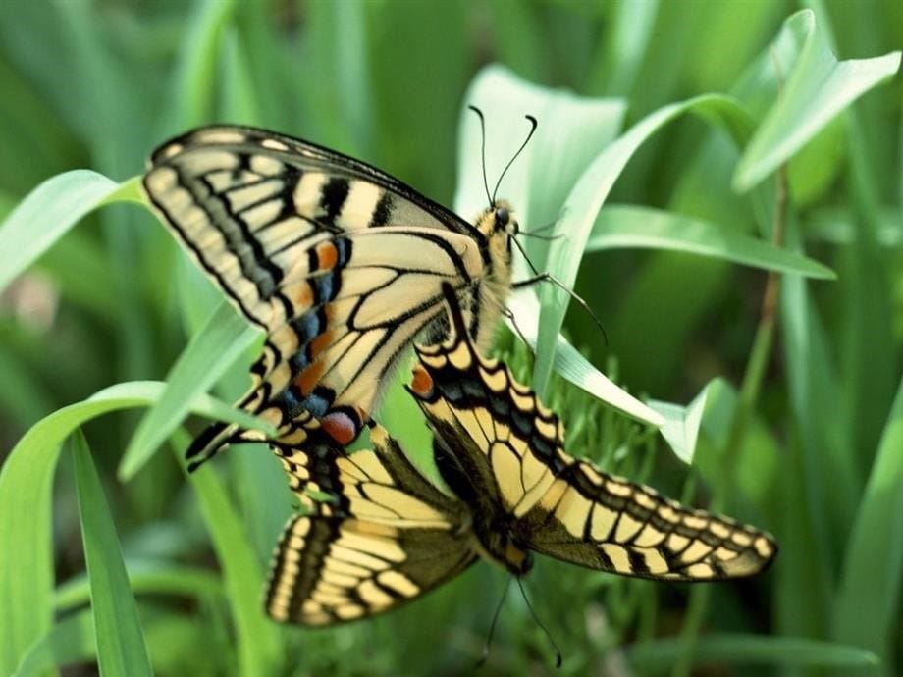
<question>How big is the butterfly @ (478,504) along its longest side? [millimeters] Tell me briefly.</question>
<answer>I'd put the butterfly @ (478,504) at 67 mm.</answer>
